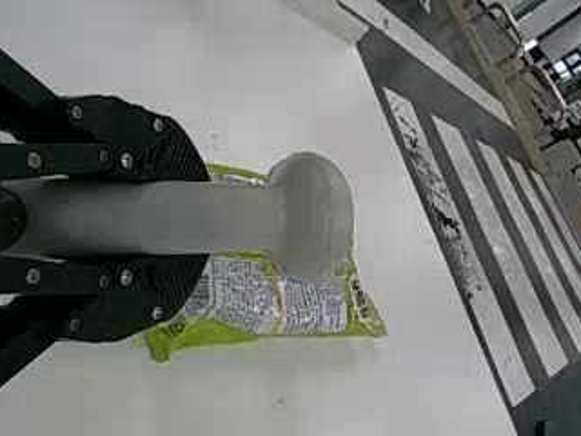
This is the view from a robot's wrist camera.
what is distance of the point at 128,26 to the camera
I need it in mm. 405 millimetres, roughly.
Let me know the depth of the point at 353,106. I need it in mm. The camera is 642 millimetres from the point at 353,106.
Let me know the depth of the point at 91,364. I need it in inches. The camera is 9.9 inches from the point at 91,364.
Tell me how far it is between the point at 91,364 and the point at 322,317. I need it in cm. Just about 16.7 centimetres.
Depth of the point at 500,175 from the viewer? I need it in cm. Around 401.0 centimetres.
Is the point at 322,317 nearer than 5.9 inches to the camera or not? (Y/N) N
